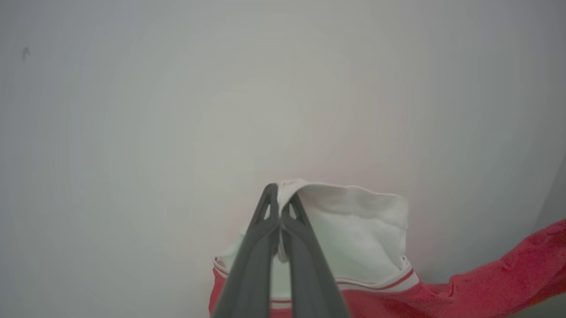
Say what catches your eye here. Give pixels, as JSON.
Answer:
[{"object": "red jersey-style T-shirt", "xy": [355, 232]}, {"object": "pale plain wall", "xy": [174, 110]}]

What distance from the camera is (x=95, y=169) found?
206mm

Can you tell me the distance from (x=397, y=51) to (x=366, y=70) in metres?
0.033

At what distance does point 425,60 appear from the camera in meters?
0.199

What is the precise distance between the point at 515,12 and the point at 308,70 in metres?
0.225

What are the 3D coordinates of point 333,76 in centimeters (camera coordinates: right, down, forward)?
(4.2, -6.9, 18.5)

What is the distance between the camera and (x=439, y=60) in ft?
0.665

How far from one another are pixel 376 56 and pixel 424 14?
2.11 inches

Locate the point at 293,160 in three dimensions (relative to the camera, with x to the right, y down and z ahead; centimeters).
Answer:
(1.0, 0.2, 21.4)

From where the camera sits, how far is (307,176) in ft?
0.725

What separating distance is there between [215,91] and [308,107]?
7.9 cm

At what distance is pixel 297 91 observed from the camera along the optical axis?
185 millimetres

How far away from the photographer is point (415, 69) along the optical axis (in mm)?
201

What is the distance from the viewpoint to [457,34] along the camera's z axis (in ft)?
0.644

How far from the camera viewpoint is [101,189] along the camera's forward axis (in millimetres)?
208
